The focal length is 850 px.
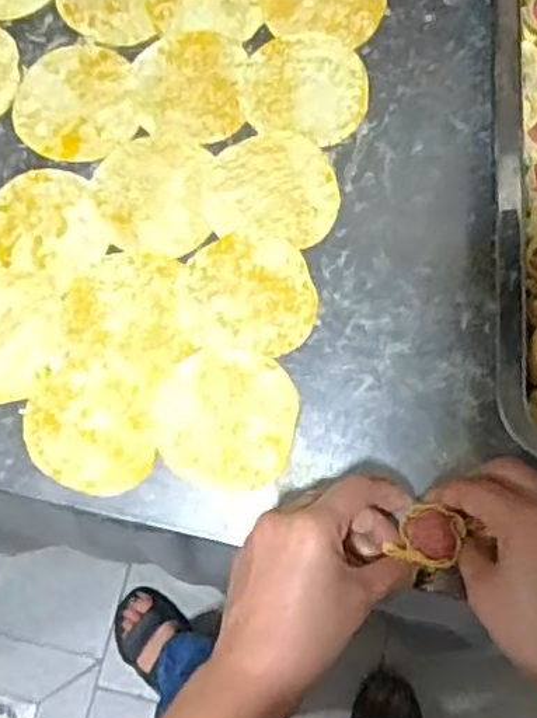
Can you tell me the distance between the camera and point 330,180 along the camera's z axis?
535 millimetres

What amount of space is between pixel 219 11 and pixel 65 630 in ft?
3.118

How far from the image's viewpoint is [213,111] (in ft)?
1.820

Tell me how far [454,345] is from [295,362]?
96 mm

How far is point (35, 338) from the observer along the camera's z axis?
20.17 inches

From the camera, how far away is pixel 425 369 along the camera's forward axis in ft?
1.639

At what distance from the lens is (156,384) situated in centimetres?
50.3

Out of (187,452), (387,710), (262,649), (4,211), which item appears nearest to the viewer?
(262,649)

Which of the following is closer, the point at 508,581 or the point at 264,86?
the point at 508,581

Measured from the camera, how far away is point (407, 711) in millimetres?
1118

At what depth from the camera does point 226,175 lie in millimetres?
539

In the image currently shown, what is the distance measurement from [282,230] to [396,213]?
2.82 inches

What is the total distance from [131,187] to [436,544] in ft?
0.948

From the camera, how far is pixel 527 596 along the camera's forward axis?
0.383 m

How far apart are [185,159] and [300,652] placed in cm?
31.3

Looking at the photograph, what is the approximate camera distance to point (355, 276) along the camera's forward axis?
516 mm

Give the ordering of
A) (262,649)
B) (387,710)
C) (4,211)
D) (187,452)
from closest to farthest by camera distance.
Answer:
1. (262,649)
2. (187,452)
3. (4,211)
4. (387,710)

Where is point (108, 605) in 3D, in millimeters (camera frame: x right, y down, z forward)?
(-233, 360, 1244)

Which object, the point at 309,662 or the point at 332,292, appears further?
the point at 332,292

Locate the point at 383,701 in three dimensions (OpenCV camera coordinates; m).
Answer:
(0.156, 0.465, 1.135)

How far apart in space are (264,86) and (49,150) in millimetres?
144

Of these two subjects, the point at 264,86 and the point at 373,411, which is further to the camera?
the point at 264,86

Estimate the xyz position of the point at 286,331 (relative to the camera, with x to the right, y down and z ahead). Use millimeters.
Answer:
(11, -16, 508)
